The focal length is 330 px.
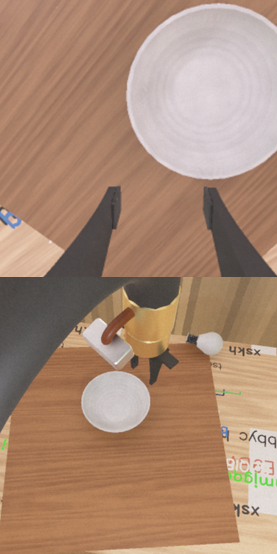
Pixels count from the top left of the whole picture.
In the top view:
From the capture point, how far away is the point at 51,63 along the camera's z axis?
0.987ft

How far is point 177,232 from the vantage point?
0.34m

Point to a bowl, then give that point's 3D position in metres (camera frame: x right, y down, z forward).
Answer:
(213, 91), at (0.068, -0.043, 0.297)

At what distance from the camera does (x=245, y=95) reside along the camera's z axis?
11.64 inches

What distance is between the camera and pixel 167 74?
292 mm

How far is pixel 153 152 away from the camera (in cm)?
27.5

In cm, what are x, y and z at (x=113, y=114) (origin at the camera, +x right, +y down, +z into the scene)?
(-2.2, -2.2, 31.1)

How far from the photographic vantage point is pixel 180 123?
305 millimetres

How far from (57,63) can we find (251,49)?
0.17 m

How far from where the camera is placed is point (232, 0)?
280 mm

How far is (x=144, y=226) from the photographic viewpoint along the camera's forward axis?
1.115ft

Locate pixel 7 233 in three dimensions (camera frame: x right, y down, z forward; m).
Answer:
(-0.131, 0.096, 0.348)
